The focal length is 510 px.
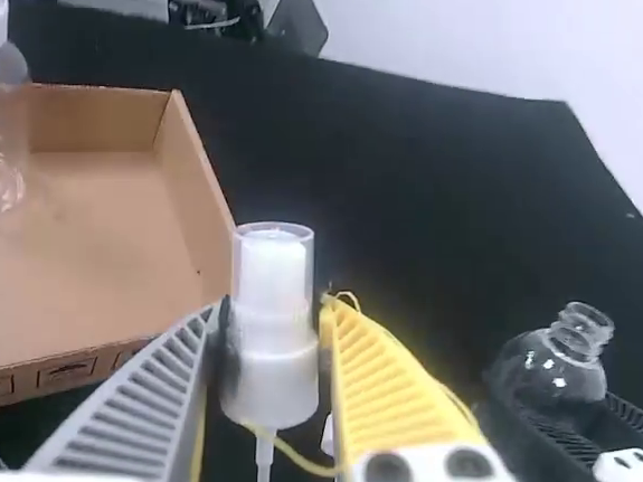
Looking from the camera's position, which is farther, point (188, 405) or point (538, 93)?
point (538, 93)

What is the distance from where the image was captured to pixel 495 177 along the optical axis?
0.562 meters

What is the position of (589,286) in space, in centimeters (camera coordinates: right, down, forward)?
(26.2, 4.5, 51.2)

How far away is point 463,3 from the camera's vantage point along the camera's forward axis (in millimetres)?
901

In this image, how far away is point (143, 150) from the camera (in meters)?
0.361

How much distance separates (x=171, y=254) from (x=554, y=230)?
1.340 feet

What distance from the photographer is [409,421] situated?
0.090 m

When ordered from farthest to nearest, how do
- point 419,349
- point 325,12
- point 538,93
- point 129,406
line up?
1. point 325,12
2. point 538,93
3. point 419,349
4. point 129,406

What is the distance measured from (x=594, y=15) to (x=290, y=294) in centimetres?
78.7

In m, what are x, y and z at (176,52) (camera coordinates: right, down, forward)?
(-0.131, -0.170, 0.449)

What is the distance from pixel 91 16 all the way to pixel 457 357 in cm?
41.2

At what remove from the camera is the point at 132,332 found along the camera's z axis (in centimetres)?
28.0

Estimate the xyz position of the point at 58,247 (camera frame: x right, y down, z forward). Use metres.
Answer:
(-0.154, 0.004, 0.291)

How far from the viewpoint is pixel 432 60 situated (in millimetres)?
970

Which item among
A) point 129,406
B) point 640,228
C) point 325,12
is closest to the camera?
point 129,406

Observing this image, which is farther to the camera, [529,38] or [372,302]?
[529,38]

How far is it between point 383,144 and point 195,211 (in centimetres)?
23.9

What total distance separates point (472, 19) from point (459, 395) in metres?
0.739

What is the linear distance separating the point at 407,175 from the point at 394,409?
0.414 meters

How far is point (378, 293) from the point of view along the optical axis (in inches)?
14.95

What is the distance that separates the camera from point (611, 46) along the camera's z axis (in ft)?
2.326

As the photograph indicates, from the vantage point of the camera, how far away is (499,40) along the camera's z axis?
850 millimetres
